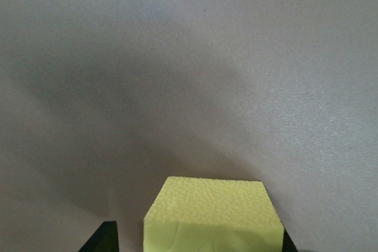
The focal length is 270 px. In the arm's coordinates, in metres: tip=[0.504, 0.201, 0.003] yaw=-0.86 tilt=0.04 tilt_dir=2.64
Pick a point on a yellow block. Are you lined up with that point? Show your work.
Yellow block: at (212, 233)
Where the gripper would land: (192, 224)
Error right in the image ≈ 0.013 m
Error up in the image ≈ 0.023 m, after correcting for the viewing angle (in raw pixels, the point is below the landing spot)
Image right, in the arm's axes = (cos(yaw), sin(yaw)) = (cos(-0.86), sin(-0.86)) = (0.652, -0.758)
Image up, in the arm's axes = (-sin(yaw), cos(yaw)) = (0.758, 0.652)
Move = error right · image right + error up · image up = 0.013 · (0.652, -0.758) + 0.023 · (0.758, 0.652) = (0.026, 0.005) m
Goal = tip + move = (0.504, 0.201) + (0.026, 0.005) = (0.530, 0.206) m
Distance to move = √(0.026² + 0.005²) = 0.026 m
Lined up (within 0.02 m)? 0.026 ≥ 0.02, so no
